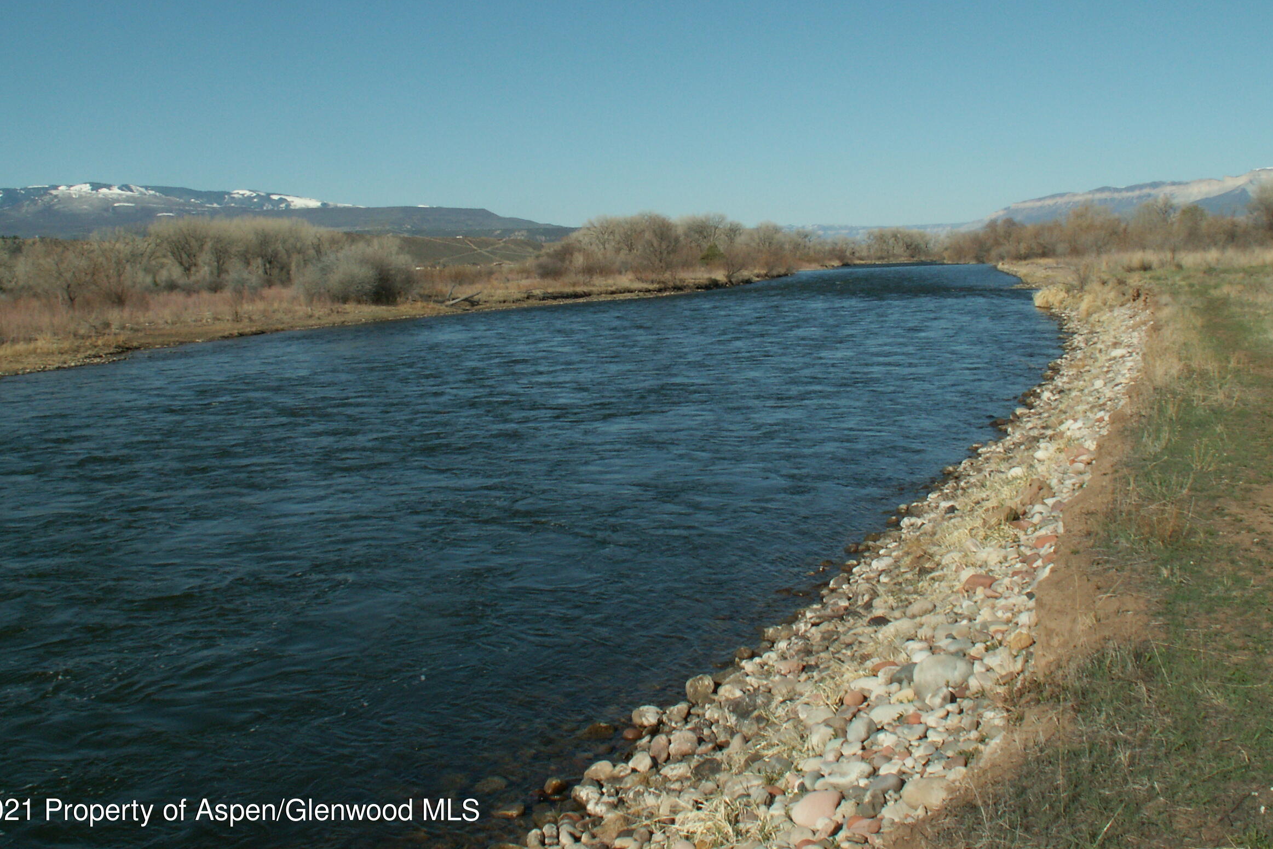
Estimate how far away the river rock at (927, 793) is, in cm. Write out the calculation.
Opposite edges: (900, 792), (951, 792)
Actual span ~ 27.5 cm
Span in pixels = 951 - 900 = 51 px
Focal length ~ 860 px
Distance = focal length * actual span / span in pixels = 860 * 27.5 / 51 = 463.7 cm
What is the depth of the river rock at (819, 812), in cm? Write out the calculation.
Opposite edges: (791, 820), (842, 794)
Actual span ~ 31.6 cm
Span in pixels = sqrt((842 - 791)**2 + (820 - 794)**2) = 57 px
Distance = focal length * actual span / span in pixels = 860 * 31.6 / 57 = 476.8 cm
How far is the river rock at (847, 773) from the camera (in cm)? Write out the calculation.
Opposite edges: (814, 789), (873, 768)
Actual span ~ 37.1 cm
Span in pixels = sqrt((873 - 814)**2 + (789 - 768)**2) = 63 px
Distance = focal length * actual span / span in pixels = 860 * 37.1 / 63 = 506.4 cm
